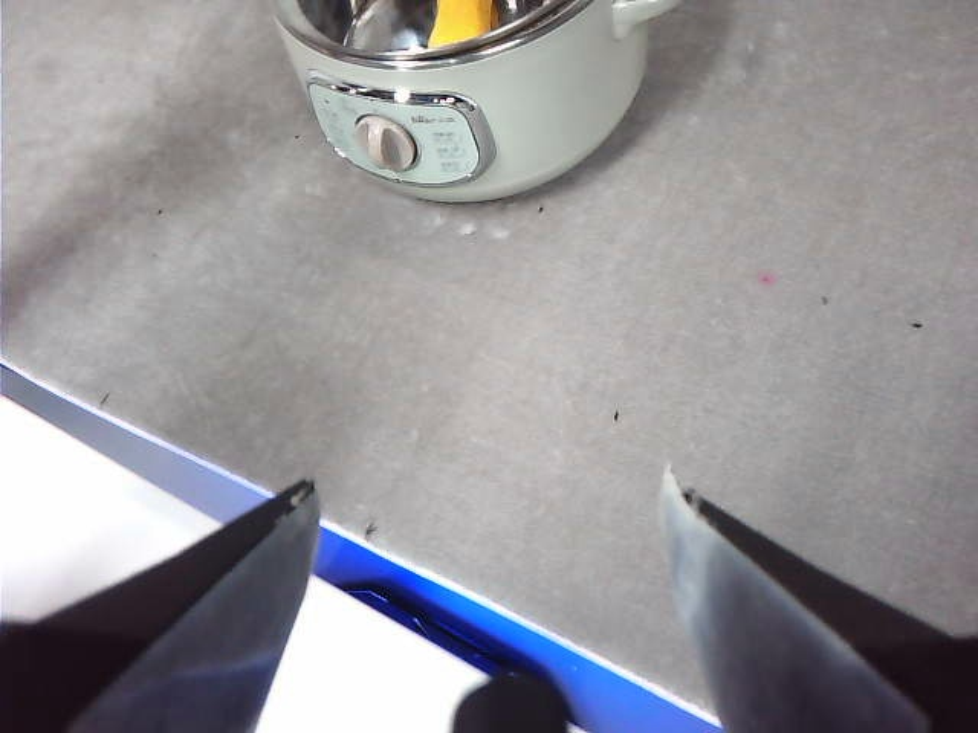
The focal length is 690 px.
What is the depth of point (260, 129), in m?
0.560
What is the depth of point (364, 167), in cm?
45.1
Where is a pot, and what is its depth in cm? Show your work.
Position in the image: (520, 124)
Opposite edges: (310, 101), (633, 101)
Span in pixels = 633 − 310 = 323 px
Physical span ≈ 21.3 cm
Distance from the camera = focal length × physical span / span in pixels = 690 × 21.3 / 323 = 45.5 cm
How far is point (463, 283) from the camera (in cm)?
47.1
